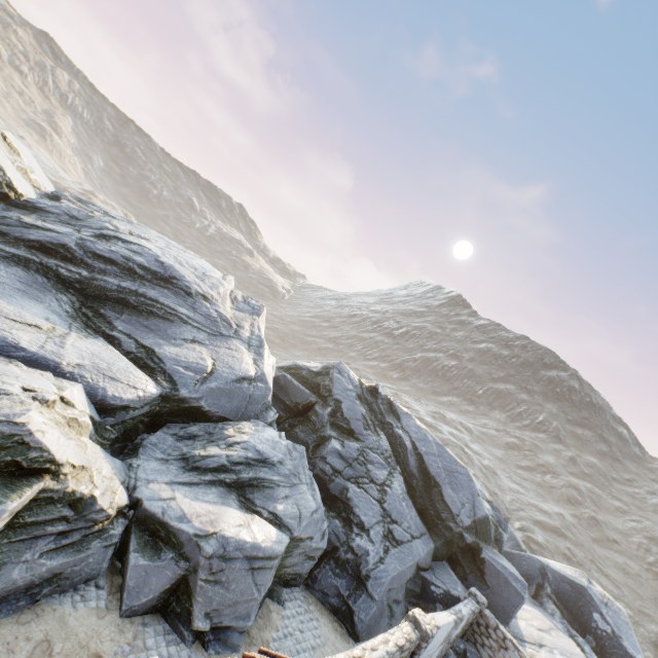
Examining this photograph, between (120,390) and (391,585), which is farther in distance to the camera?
(391,585)

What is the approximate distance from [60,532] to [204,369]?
6696 mm

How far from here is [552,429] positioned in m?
72.6

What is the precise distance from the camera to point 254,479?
11.4m

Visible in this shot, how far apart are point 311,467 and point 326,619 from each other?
17.8 ft

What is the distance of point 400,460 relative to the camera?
17859 mm

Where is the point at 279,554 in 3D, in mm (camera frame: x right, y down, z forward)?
(-1417, 6415, 9352)

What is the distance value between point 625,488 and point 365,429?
7603 centimetres

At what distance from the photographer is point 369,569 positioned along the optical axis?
1246 centimetres

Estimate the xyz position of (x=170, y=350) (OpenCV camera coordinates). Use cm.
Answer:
(-623, 83, 1291)

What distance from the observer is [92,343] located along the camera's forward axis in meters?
10.8

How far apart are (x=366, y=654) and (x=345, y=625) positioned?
582cm

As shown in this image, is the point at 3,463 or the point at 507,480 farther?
the point at 507,480

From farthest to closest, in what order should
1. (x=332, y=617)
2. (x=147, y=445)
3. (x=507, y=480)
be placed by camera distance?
(x=507, y=480) → (x=332, y=617) → (x=147, y=445)

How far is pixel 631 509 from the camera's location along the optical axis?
5669cm

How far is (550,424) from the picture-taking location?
74.1 m

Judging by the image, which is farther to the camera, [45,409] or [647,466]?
[647,466]

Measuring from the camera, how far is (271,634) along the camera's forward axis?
9.70 metres

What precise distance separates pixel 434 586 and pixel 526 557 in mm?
9961

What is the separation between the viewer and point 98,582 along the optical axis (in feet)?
26.0

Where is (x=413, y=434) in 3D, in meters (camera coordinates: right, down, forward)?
(4.95, 6.15, 19.20)

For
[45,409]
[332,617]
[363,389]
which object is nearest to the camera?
[45,409]

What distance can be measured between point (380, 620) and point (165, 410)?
11282 mm
